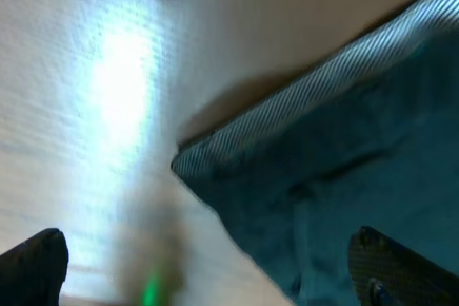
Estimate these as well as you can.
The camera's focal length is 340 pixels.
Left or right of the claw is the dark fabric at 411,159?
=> Right.
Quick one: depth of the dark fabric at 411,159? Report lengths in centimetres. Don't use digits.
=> Nineteen centimetres.
